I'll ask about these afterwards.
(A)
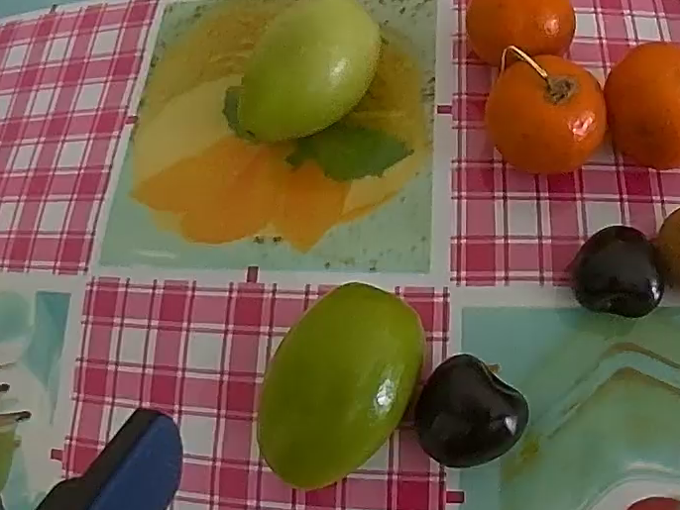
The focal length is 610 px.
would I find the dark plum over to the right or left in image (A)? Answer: right
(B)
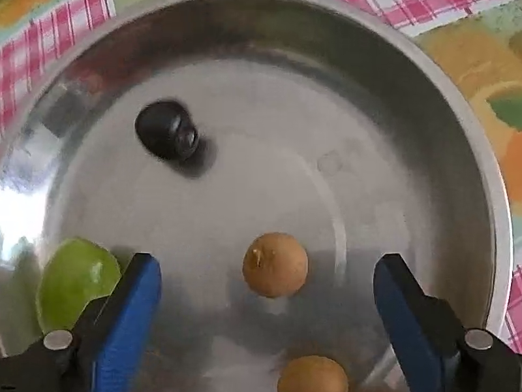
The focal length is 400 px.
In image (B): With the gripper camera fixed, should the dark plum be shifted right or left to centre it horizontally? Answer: right
